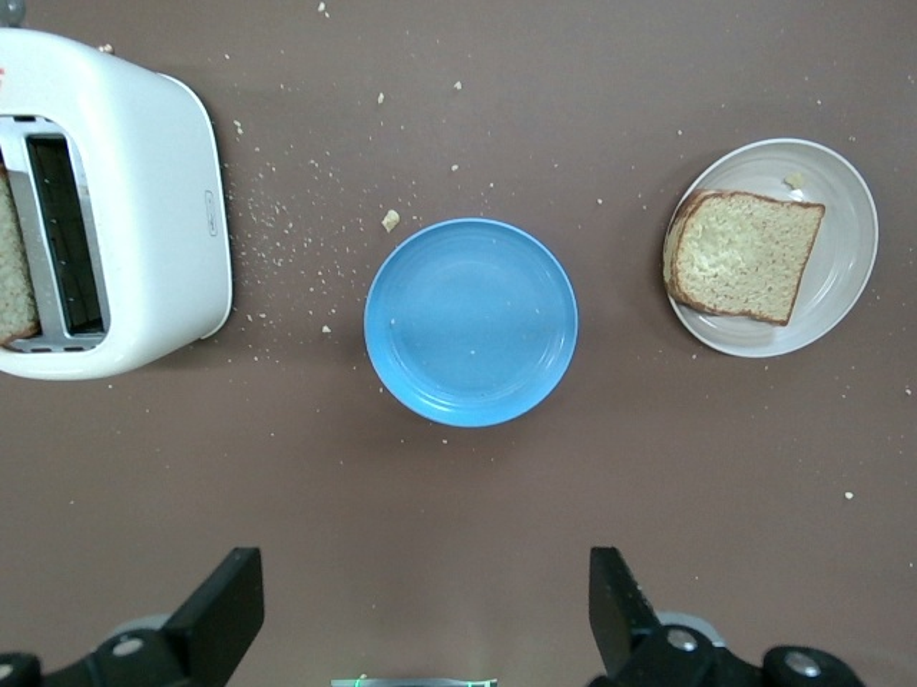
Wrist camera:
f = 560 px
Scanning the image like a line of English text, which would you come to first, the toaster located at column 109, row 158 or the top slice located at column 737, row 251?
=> the toaster
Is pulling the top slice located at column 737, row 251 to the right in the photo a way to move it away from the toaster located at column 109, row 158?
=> yes
